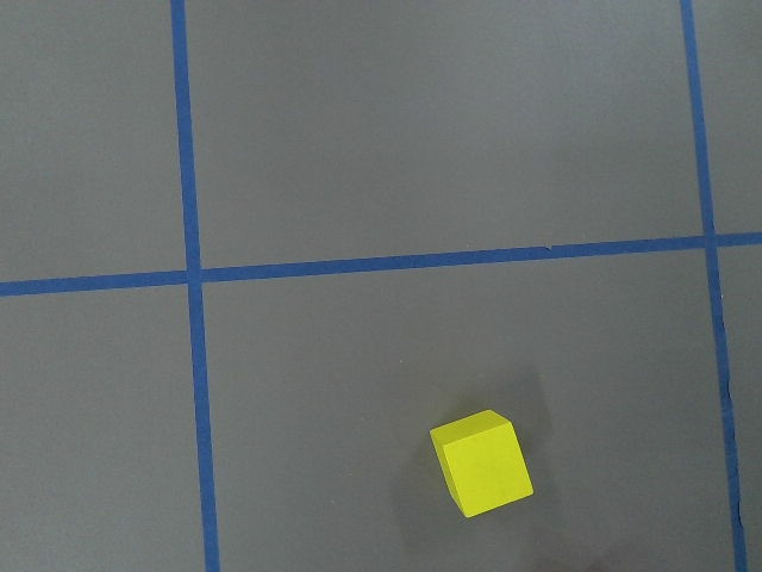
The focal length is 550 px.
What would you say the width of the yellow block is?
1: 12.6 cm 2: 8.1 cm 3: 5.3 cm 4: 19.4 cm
3
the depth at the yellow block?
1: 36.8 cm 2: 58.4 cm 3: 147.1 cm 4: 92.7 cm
1
